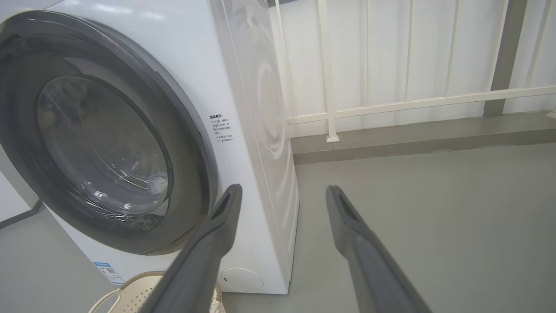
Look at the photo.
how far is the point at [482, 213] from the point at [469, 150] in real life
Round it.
54 cm.
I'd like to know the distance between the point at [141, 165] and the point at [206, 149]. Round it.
24 cm.
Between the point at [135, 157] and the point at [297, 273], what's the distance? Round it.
53 cm.
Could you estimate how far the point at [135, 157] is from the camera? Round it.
47 cm.
